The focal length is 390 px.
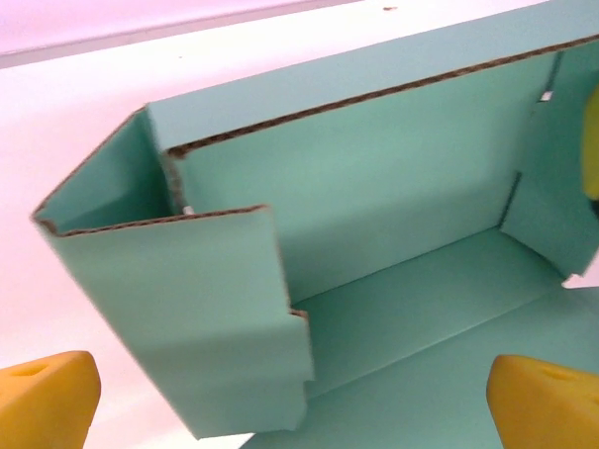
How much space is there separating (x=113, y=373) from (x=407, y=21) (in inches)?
19.85

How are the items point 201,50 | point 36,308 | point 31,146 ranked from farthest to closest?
1. point 201,50
2. point 31,146
3. point 36,308

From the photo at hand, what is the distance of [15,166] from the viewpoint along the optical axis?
0.343m

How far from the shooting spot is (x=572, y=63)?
0.489 ft

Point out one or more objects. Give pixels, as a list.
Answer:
- teal paper box [376,189]

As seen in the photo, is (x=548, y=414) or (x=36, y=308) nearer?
(x=548, y=414)

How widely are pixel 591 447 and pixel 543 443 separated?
0.013m

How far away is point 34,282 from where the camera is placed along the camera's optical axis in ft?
0.995

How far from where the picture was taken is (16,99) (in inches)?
14.68

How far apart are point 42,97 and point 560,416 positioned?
45.9cm

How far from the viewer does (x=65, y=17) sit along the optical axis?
415 mm

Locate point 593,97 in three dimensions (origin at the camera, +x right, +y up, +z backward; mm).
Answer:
(111, 48, -148)

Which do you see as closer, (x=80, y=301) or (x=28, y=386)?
(x=28, y=386)

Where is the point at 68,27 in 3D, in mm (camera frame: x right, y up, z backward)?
(-250, 214, -416)

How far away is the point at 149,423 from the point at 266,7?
0.468 meters

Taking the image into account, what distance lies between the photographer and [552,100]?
0.161 meters

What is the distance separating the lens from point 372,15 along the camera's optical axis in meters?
0.488

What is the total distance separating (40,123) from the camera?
0.365m
